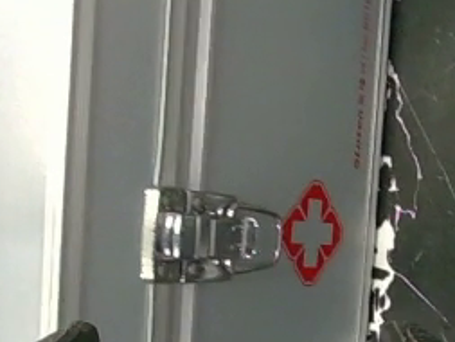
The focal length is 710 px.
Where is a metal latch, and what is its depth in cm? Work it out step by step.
Position in the image: (198, 234)
Edge pixels: (210, 280), (213, 193)
Size in pixels = √((213 − 210)² + (280 − 193)²) = 87 px
True size ≈ 2.8 cm
Depth = focal length × true size ÷ size in pixels = 710 × 2.8 ÷ 87 = 22.9 cm
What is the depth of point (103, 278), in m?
0.203
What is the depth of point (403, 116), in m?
0.304
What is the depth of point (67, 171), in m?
0.191
